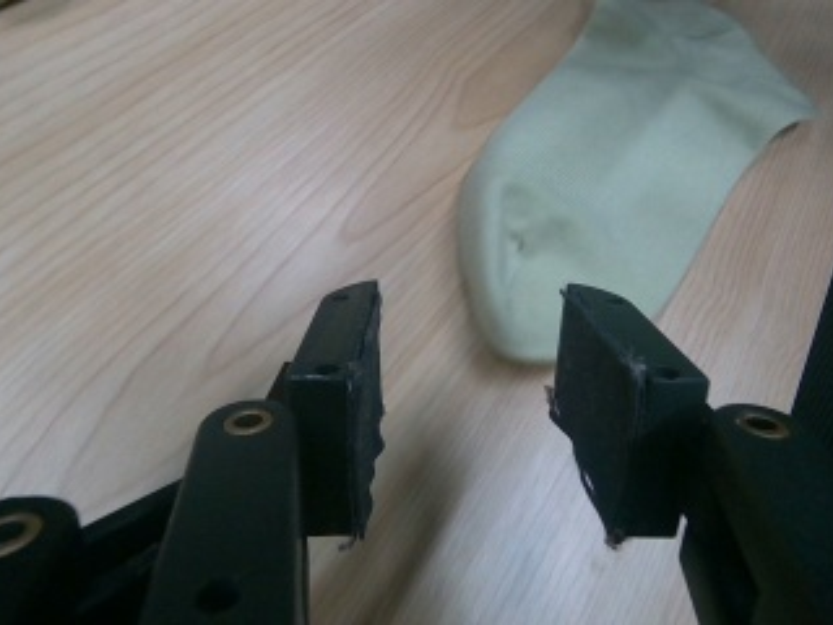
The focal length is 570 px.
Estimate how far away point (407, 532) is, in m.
0.120
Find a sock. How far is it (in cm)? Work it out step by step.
Location: (607, 183)
Endpoints: (517, 110), (695, 246)
Span in the image = sqrt((695 - 517)**2 + (246 - 110)**2) = 224 px
Actual span ~ 7.1 cm
Distance = focal length * actual span / span in the image = 570 * 7.1 / 224 = 18.1 cm
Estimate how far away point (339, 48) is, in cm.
18.9
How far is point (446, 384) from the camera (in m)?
0.138
